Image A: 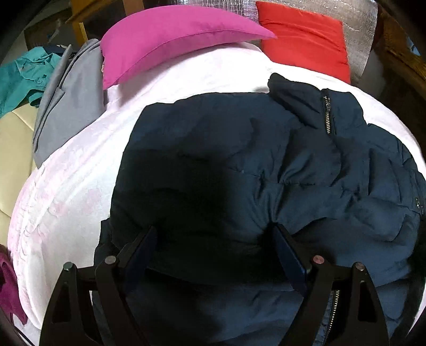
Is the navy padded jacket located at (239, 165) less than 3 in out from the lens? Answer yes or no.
no
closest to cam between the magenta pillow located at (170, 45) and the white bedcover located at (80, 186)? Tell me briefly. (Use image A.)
That would be the white bedcover.
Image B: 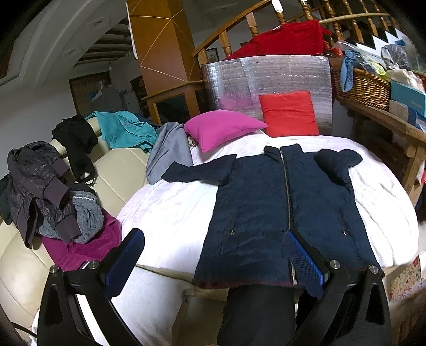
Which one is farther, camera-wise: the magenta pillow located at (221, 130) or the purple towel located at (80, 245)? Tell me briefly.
The magenta pillow, by depth.
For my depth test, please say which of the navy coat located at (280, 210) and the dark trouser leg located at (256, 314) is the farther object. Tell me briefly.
I'd go with the navy coat.
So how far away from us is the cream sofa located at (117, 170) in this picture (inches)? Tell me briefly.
Looks like 27.5 in.
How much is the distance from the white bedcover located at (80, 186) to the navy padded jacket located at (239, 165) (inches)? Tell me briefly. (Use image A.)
About 9.4 in apart.
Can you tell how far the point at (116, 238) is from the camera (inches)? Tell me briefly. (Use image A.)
It's 4.5 in away.
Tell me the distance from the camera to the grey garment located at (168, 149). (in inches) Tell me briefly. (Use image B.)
35.0 in or so.
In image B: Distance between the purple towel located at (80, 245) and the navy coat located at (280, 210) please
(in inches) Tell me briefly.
Roughly 27.8 in.
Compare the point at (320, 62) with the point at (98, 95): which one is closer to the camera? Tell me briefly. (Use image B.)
Pretty sure it's the point at (320, 62).
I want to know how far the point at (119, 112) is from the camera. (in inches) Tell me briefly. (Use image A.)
That's 11.9 in.
